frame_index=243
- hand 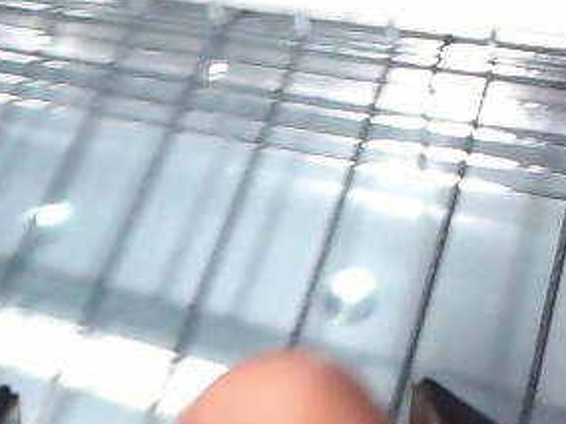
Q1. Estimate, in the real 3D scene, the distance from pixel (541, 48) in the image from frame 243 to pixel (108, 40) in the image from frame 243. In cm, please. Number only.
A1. 14.2

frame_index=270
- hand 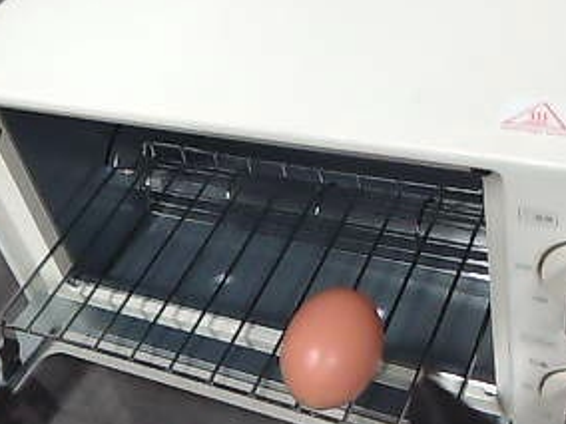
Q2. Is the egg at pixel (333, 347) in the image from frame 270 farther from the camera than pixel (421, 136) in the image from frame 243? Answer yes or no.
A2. Yes.

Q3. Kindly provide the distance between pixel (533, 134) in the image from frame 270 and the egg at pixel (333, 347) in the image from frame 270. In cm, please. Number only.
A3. 13.0

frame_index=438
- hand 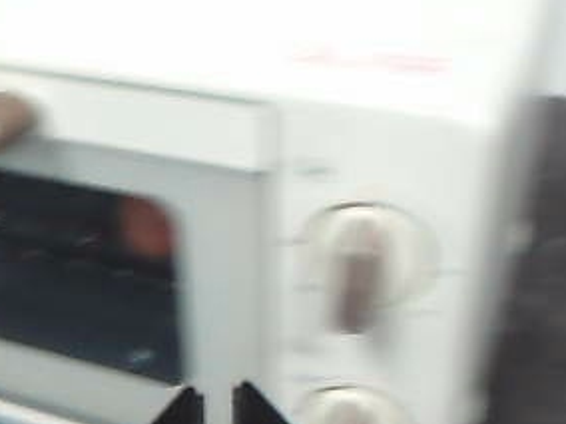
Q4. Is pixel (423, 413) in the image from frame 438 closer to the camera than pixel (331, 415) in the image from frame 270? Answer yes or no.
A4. Yes.

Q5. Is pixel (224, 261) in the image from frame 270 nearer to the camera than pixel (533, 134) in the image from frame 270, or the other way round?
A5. pixel (533, 134) in the image from frame 270

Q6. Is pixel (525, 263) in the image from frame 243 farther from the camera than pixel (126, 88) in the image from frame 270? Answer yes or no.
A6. No.

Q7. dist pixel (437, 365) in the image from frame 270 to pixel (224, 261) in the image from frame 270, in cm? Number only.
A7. 17.6

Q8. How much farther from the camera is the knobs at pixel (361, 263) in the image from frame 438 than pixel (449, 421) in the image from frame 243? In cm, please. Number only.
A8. 14.8

